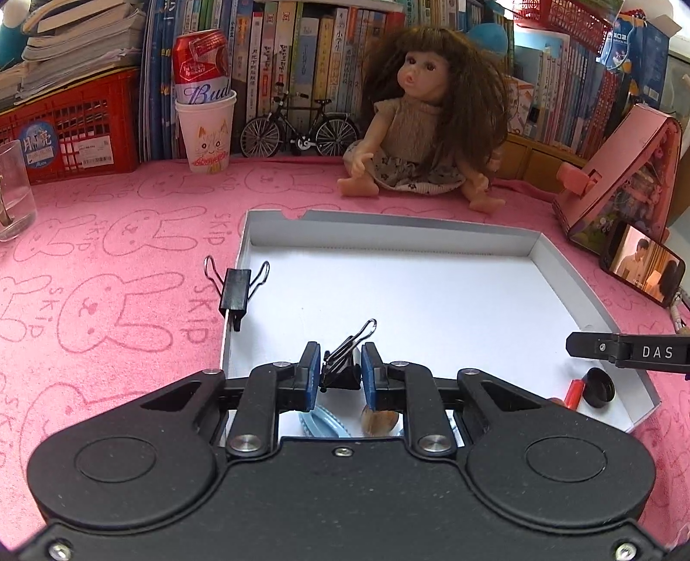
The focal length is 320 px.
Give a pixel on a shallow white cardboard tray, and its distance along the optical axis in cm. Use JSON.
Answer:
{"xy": [431, 297], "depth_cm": 24.4}

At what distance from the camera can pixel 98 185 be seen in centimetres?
32.5

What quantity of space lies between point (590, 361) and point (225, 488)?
0.291 metres

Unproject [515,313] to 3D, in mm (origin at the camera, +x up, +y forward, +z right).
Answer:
(-35, 243, 145)

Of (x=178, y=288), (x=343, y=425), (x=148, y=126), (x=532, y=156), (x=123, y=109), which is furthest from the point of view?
(x=532, y=156)

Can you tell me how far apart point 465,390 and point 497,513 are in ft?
0.164

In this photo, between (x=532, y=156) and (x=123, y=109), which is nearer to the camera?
(x=123, y=109)

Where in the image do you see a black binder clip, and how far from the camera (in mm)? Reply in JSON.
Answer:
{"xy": [342, 367], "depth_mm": 160}

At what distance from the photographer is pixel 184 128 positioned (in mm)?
321

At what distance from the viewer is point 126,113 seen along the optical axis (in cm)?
31.5

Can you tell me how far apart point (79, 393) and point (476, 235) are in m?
0.344

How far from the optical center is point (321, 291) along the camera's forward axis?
23.1cm

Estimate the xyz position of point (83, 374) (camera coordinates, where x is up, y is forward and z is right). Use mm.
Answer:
(-64, 145, -162)

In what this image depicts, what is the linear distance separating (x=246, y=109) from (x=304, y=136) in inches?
3.63

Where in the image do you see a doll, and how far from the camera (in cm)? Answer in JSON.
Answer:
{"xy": [413, 129], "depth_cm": 36.0}

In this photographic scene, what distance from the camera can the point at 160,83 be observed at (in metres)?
0.324

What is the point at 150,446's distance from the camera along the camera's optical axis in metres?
0.051

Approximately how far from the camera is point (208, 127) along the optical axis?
323mm

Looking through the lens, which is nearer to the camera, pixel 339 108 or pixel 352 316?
pixel 352 316

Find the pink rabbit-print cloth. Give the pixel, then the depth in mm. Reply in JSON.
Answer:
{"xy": [108, 302], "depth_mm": 192}

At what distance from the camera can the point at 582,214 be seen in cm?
34.6
